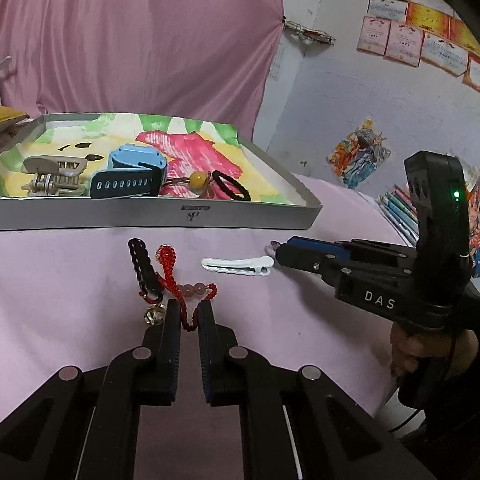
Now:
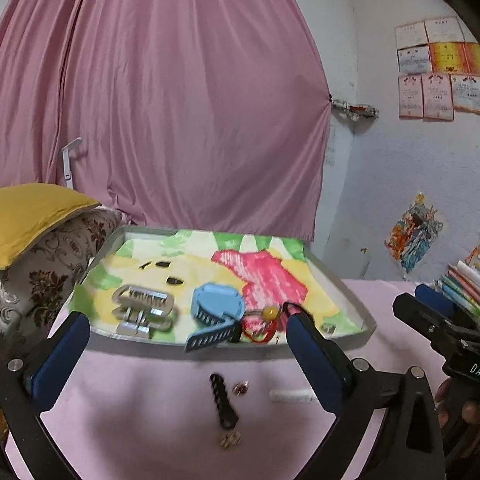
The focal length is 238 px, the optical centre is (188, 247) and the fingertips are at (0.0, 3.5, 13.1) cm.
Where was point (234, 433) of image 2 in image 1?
[159, 307]
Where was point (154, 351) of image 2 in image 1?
[61, 211]
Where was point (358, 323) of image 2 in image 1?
[300, 204]
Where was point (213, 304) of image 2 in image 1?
[129, 159]
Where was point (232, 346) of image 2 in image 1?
[150, 199]
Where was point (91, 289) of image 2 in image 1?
[3, 171]
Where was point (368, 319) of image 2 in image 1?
[312, 199]
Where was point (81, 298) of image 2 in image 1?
out of view
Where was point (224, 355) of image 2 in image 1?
[145, 218]
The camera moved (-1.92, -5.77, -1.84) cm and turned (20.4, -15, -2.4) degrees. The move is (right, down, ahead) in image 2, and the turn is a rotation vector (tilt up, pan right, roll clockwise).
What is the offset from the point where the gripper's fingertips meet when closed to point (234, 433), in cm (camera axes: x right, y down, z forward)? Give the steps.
Match in image 1: (159, 307)
Lens distortion: too large to triangulate
Estimated depth ≈ 13.8 cm
Right of the camera ≈ 3.5 cm
Down from the camera ≈ 14.2 cm
Offset = (right, down, depth) − fingertips = (3.5, 14.2, 13.8) − (0.0, 3.5, 13.1) = (3.5, 10.7, 0.7) cm
Between the fingers? no
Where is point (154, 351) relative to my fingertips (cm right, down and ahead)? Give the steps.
Match in image 1: (61, 211)
Lens distortion: too large to triangulate
Estimated depth ≈ 19.2 cm
Right of the camera ≈ -3.0 cm
Down from the camera ≈ 9.1 cm
Offset = (right, down, depth) − fingertips = (-3.0, 9.1, 19.2) − (0.0, 3.5, 13.1) = (-3.0, 5.6, 6.1) cm
Between the fingers? no
